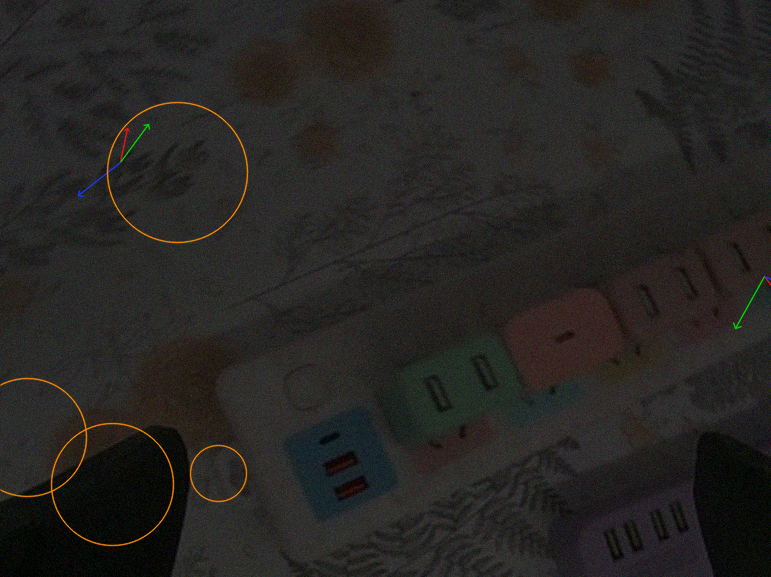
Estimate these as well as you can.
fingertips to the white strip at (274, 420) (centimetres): 16.8
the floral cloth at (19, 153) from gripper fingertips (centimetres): 26.3
